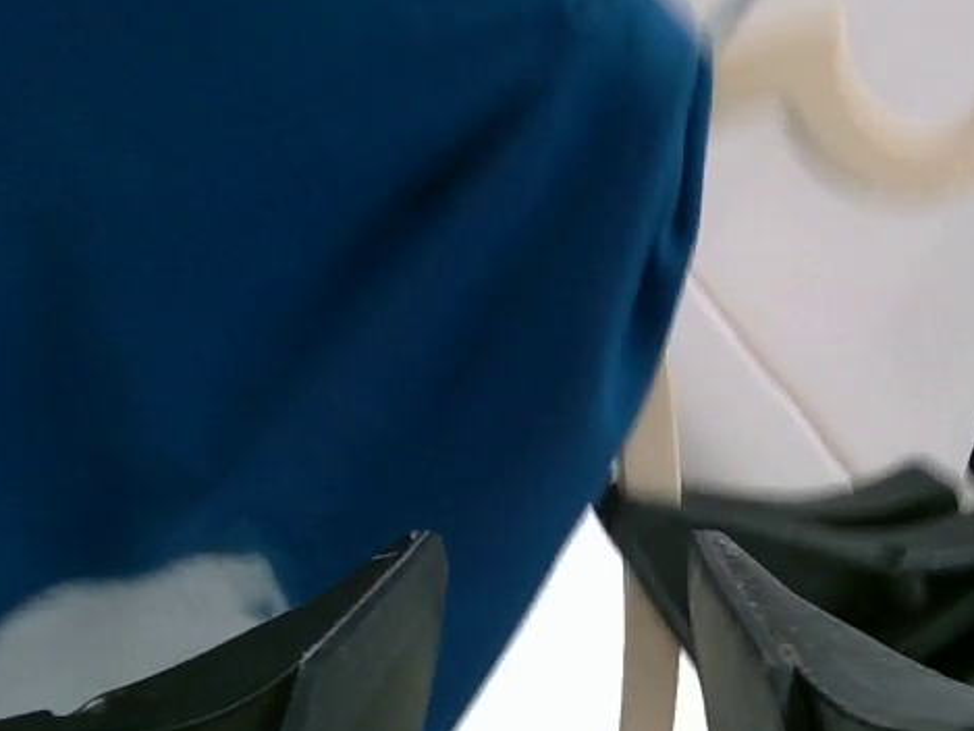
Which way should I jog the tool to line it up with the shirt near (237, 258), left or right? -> left
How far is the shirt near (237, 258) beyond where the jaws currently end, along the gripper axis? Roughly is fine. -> around 61mm
